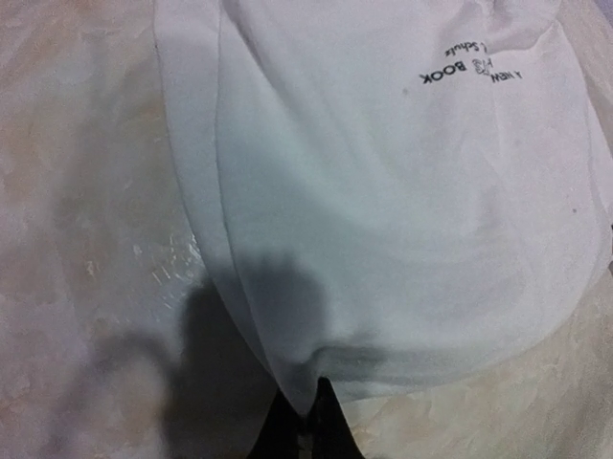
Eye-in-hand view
1. Estimate the real-world distance between pixel x=518, y=123 and pixel x=184, y=108. (Unit: inches) Digits only.
5.9
2. Identify the one closer to the camera: pixel x=580, y=151 or pixel x=293, y=185.
pixel x=293, y=185
3. checking depth order, pixel x=90, y=186 or pixel x=518, y=123 nearer the camera?
pixel x=90, y=186
